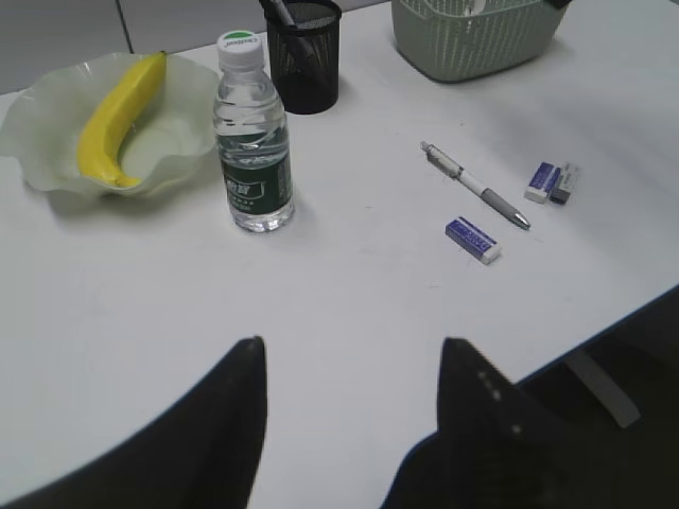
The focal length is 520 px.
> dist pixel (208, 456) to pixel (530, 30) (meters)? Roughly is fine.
0.66 m.
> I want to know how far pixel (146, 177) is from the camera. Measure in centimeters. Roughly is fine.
45 cm.
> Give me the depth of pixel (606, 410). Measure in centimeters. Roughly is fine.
114 cm.
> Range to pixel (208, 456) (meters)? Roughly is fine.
0.08 m.
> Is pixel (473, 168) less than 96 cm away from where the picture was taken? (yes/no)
Yes.
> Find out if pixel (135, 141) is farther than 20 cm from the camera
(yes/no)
Yes.
